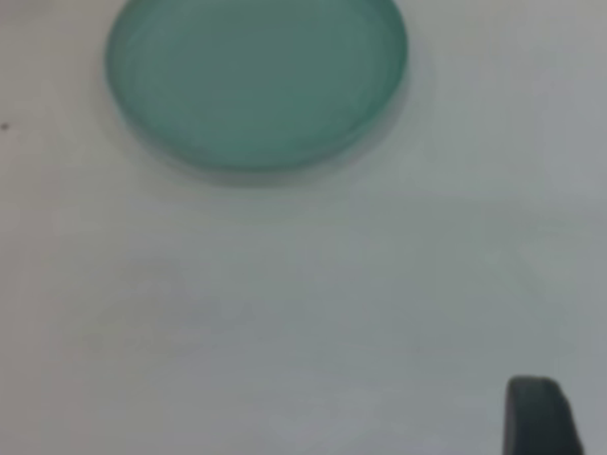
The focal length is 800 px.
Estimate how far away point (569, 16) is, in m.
0.586
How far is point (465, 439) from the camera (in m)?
0.429
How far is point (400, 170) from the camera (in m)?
0.516
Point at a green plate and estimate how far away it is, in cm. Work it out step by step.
Location: (257, 52)
Opposite edges: (105, 57), (407, 57)
Span in the image = 407 - 105 = 302 px
Actual span ≈ 20.2 cm
Distance from the camera = focal length · actual span / span in the image = 800 · 20.2 / 302 = 53.5 cm
